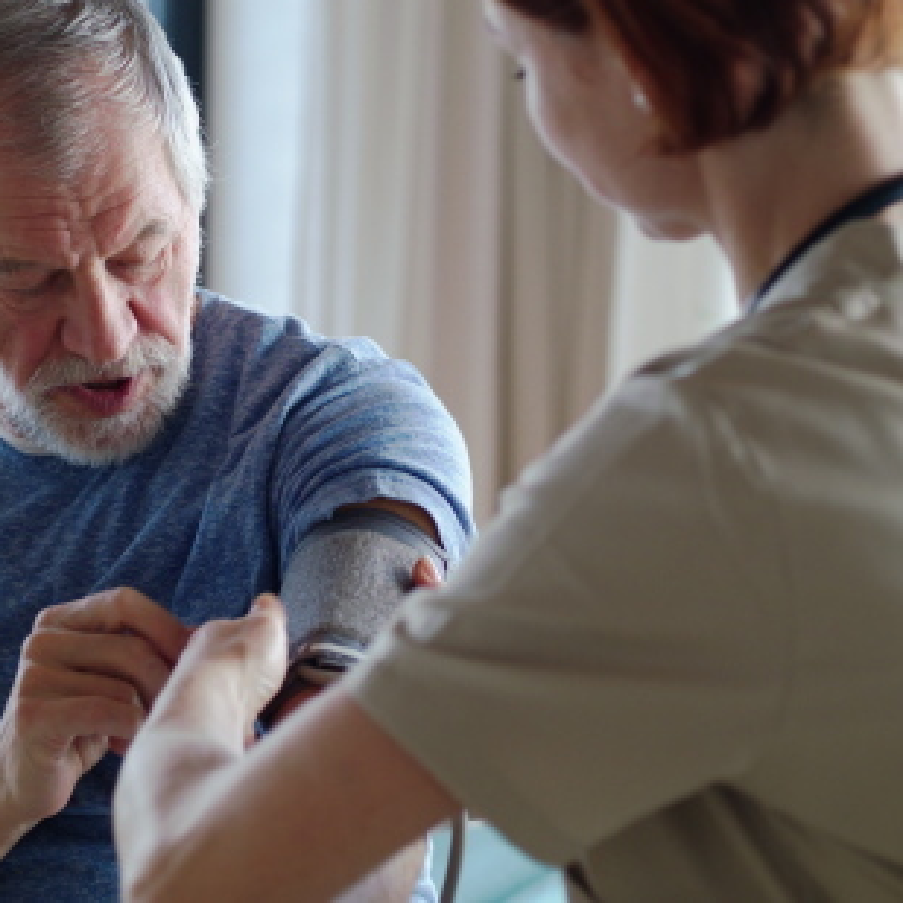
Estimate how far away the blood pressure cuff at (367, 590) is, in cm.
127.6
